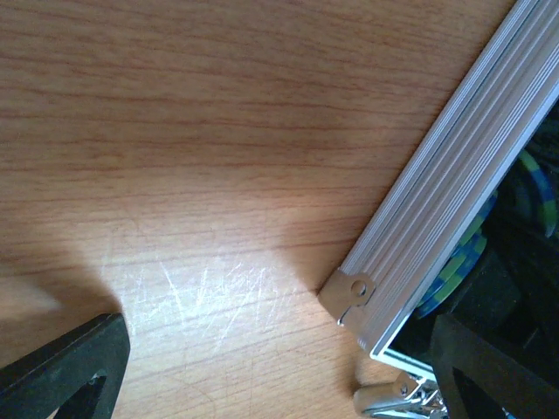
In the real scene, the spot at pixel (219,103) and the spot at pixel (52,332) are separated by 7.5 cm, point to point.
The distance from the camera to the spot at pixel (219,103) is 9.0 cm.
The distance from the spot at pixel (192,134) to the spot at pixel (290,241) is 4.8 cm.
The distance of the spot at pixel (343,290) from the spot at pixel (51,148) is about 9.8 cm.
From where the picture was taken, the spot at pixel (192,134) is about 8.9 cm away.
Judging by eye, the spot at pixel (343,290) is 12.3 cm from the camera.
The camera sees the spot at pixel (215,135) at a depth of 9.2 cm.
